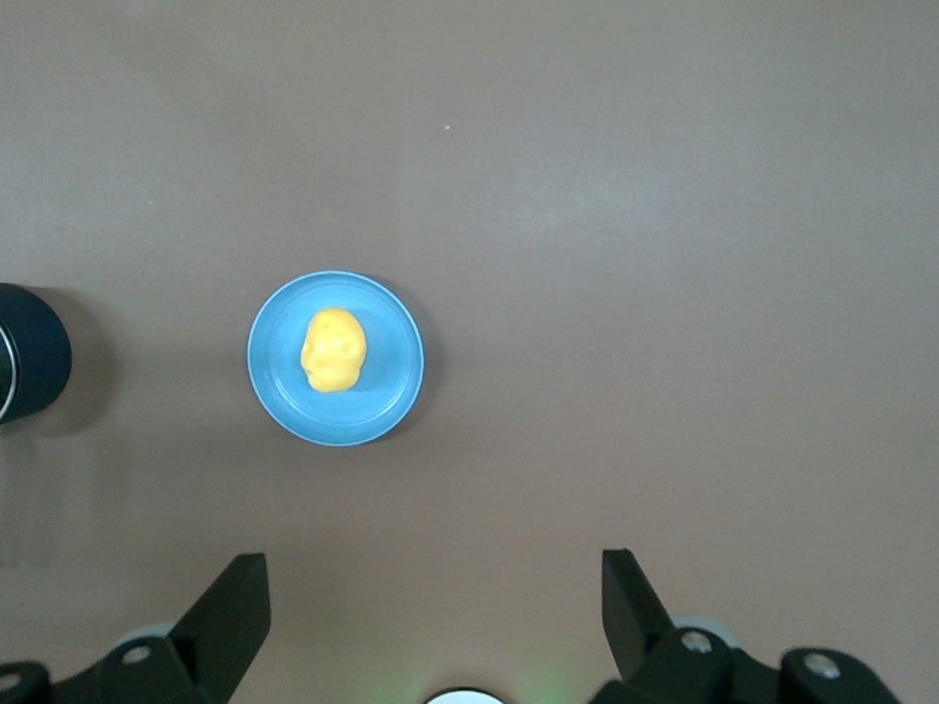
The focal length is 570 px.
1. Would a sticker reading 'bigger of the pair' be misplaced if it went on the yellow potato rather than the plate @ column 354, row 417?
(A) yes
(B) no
A
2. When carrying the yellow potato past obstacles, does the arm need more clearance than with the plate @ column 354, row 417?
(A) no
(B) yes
A
